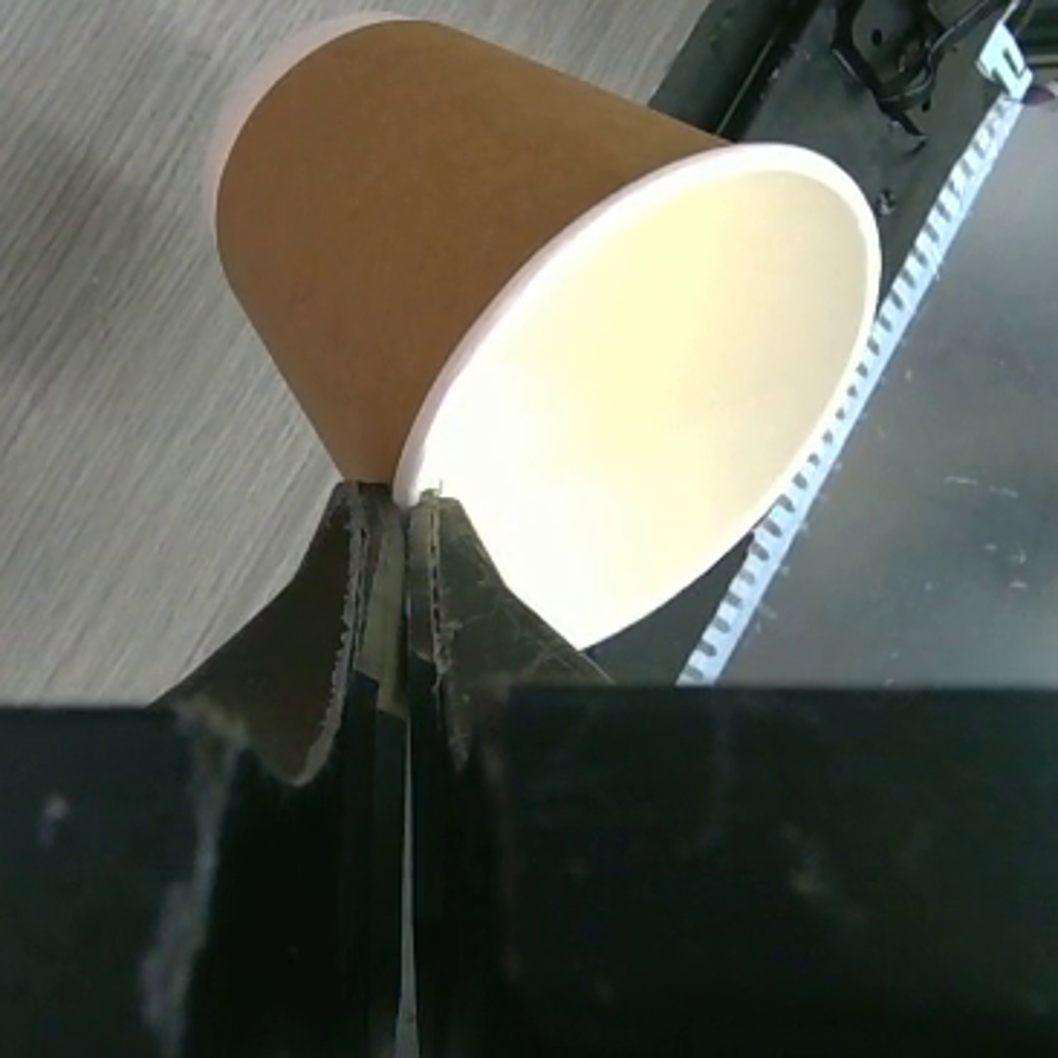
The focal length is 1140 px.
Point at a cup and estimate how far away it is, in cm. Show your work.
Location: (614, 281)
Edge pixels: (257, 74), (794, 472)
Span in pixels = √((794 − 257)² + (472 − 74)²) = 668 px
Physical span ≈ 11.2 cm
Distance from the camera = focal length × physical span ÷ span in pixels = 1140 × 11.2 ÷ 668 = 19.1 cm
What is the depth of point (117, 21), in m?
0.291
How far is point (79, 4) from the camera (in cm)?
28.6
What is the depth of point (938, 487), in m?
0.507
